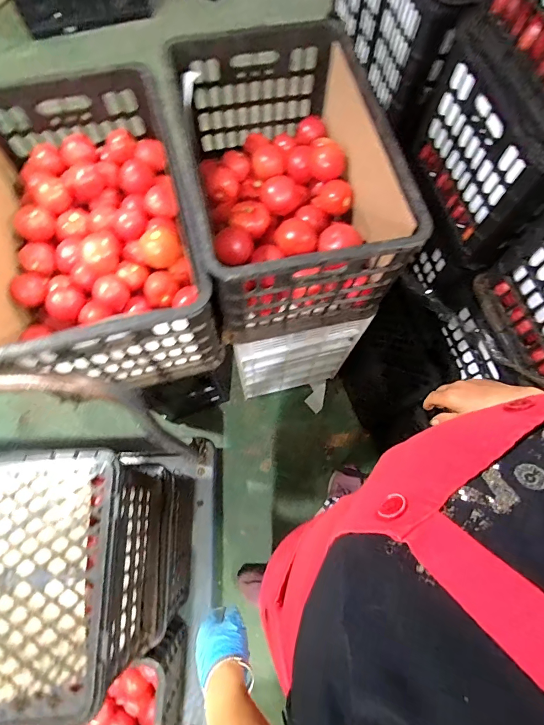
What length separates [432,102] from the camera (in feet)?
2.47

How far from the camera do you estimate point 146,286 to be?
0.63 meters

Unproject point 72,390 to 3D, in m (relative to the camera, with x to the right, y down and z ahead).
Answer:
(-0.261, 0.036, 0.499)

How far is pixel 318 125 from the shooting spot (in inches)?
32.18

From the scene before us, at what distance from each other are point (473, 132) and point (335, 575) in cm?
72.9

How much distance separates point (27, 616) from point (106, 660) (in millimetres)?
119

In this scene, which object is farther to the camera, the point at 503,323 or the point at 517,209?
the point at 503,323

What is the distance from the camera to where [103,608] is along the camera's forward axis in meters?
0.51

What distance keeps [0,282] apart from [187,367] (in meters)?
0.44

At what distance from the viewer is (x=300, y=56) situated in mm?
719

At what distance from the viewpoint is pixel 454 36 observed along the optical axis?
0.63m

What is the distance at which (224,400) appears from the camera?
1318 millimetres

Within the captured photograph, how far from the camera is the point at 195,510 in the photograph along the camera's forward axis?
105.9cm

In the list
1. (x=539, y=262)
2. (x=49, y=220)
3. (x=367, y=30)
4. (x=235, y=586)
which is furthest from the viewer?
(x=235, y=586)

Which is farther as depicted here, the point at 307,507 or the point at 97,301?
the point at 307,507

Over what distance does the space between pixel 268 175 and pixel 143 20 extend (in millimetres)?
1767

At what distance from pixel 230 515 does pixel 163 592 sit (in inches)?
17.73

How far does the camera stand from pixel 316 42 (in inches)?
27.46

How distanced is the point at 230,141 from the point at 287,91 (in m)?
0.16

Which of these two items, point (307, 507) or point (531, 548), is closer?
point (531, 548)

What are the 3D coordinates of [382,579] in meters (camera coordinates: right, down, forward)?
(0.064, 0.126, 0.221)

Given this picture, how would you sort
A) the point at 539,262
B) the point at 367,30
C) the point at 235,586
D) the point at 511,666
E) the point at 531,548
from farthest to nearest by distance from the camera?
the point at 235,586, the point at 367,30, the point at 539,262, the point at 531,548, the point at 511,666

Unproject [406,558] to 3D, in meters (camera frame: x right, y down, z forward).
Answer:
(0.076, 0.110, 0.215)
